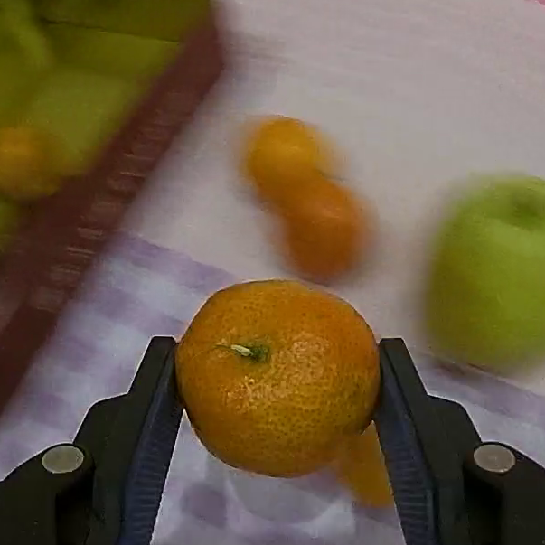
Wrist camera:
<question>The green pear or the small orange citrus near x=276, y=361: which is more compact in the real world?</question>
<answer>The small orange citrus</answer>
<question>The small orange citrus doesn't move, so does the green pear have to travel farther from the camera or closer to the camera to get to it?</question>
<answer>Closer</answer>
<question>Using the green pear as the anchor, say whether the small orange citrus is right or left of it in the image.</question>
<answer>Left</answer>
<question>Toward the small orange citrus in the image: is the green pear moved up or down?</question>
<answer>Down</answer>
